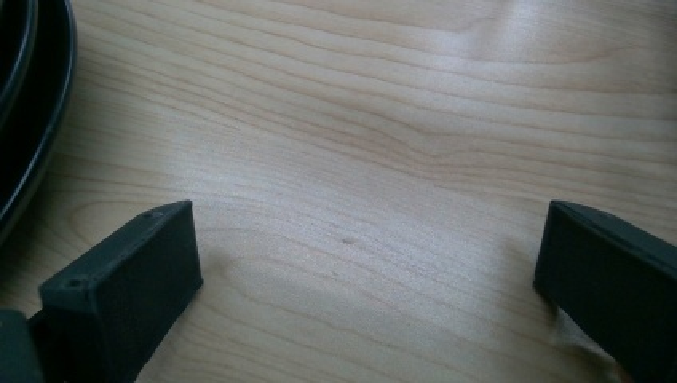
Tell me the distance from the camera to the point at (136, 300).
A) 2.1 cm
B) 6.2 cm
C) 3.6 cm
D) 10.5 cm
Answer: B) 6.2 cm
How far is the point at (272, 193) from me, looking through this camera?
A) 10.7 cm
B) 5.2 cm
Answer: A) 10.7 cm
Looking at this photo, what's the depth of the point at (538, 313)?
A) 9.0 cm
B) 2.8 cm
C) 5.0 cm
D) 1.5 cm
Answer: A) 9.0 cm
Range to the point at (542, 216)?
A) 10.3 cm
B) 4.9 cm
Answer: A) 10.3 cm
